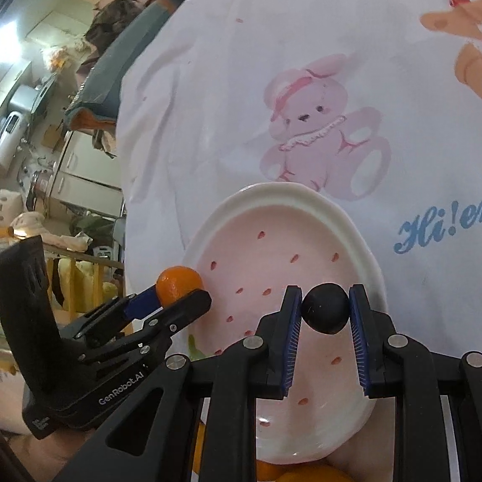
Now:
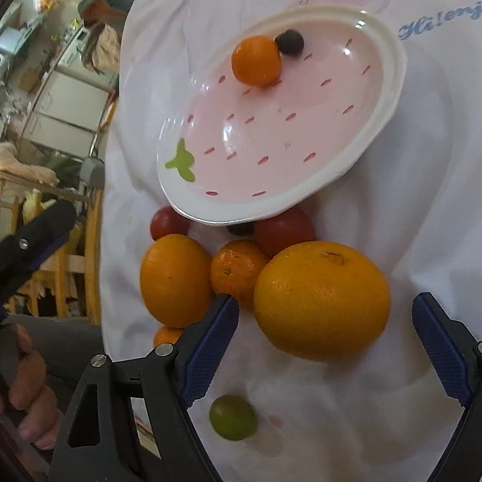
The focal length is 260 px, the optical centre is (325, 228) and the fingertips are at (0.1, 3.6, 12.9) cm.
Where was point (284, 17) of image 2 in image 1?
[260, 196]
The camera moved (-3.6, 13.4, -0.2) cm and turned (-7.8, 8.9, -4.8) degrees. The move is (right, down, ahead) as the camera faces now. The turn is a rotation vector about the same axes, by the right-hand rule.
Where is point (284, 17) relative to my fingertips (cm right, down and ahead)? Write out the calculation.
In image 1: (260, 196)
Lens distortion: too large to triangulate
Depth by eye ≈ 17.3 cm
Right of the camera ≈ -3.7 cm
Down from the camera ≈ -18.8 cm
From the fingertips = (right, down, depth) - fingertips = (-3.7, -18.8, 17.3) - (0.1, 3.6, 12.9) = (-3.8, -22.4, 4.4) cm
Is that point where the fingertips would close? no
